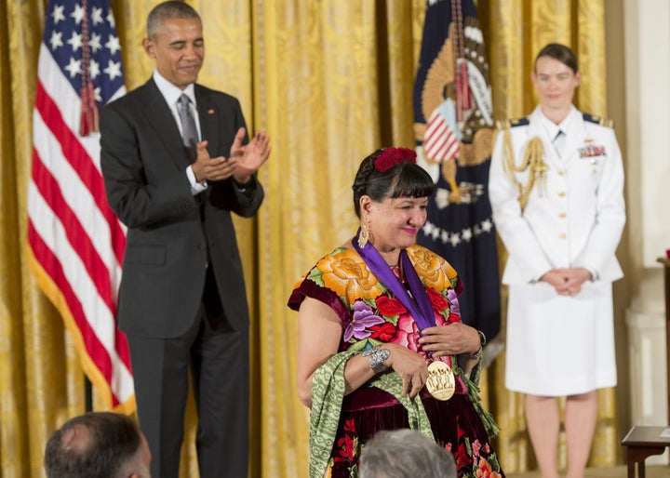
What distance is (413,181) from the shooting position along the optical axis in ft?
18.4

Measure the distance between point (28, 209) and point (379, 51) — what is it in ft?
7.35

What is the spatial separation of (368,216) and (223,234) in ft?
9.80

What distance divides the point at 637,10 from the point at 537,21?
546 mm

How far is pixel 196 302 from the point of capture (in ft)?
27.5

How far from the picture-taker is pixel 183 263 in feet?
27.6

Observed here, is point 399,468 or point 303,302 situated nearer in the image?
point 399,468

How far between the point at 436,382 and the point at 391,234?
0.44 meters

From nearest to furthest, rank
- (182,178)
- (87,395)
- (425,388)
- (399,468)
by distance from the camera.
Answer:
(399,468) → (425,388) → (182,178) → (87,395)

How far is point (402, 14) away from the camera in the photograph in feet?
35.7

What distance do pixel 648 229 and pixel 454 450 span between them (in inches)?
231

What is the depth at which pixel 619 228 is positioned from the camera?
975 centimetres

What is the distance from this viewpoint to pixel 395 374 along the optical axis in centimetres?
554

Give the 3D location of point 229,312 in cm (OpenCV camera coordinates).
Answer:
(-44, 30, 861)

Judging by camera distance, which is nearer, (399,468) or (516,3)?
(399,468)

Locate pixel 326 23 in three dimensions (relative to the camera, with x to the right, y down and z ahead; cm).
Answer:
(-5, -111, 1062)

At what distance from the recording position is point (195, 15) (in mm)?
8578

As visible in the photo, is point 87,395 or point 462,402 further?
point 87,395

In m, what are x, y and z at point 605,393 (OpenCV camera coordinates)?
(1.45, 0.83, 11.11)

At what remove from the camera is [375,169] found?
18.7ft

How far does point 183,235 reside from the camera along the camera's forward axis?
332 inches

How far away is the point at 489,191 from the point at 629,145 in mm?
1516

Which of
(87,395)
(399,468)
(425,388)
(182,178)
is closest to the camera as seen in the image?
(399,468)
